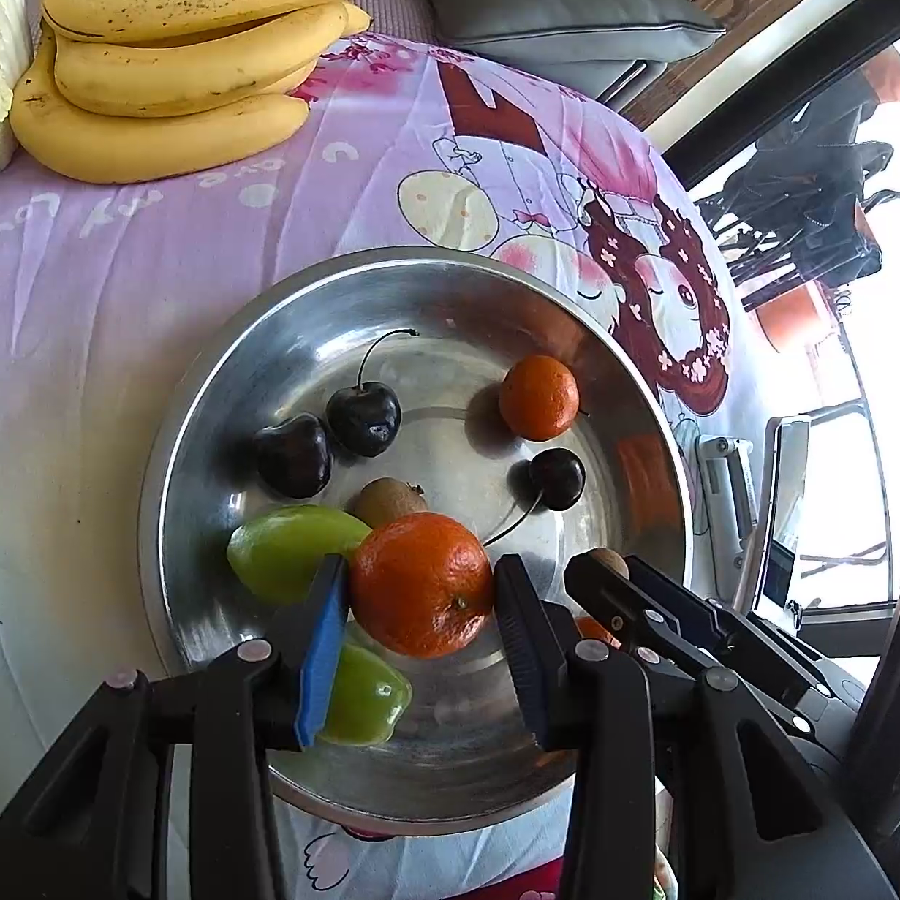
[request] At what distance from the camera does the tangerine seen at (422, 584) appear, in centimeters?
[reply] approximately 10.3 cm
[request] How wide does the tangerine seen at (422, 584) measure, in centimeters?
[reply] approximately 3.6 cm
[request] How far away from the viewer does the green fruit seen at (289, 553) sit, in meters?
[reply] approximately 0.130 m
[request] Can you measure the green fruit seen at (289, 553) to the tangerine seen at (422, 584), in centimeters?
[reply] approximately 4.8 cm
